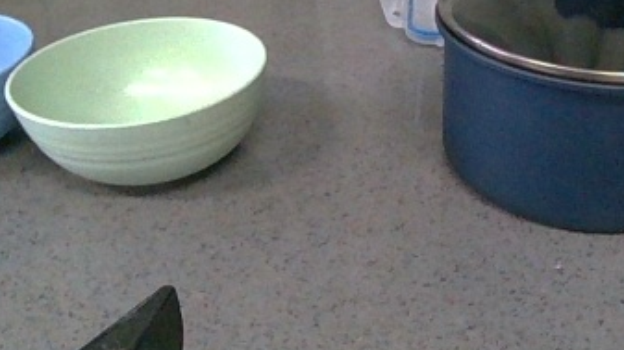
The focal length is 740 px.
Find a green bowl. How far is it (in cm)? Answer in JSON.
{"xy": [139, 100], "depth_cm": 45.1}
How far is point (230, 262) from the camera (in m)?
0.343
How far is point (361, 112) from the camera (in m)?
0.468
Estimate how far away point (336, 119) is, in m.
0.459
